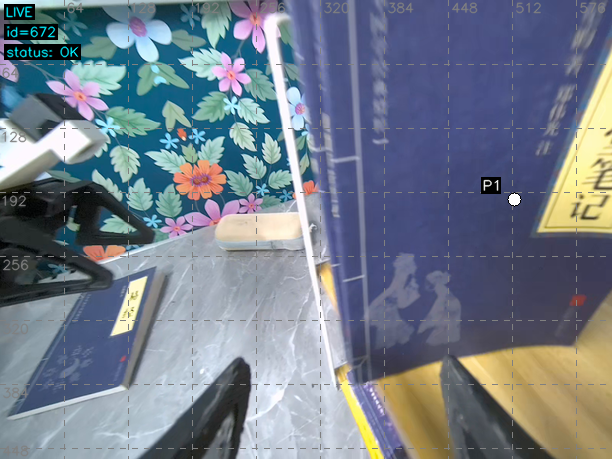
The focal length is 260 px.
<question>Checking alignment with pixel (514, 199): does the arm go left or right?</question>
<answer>right</answer>
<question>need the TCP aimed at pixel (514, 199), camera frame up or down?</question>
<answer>up</answer>
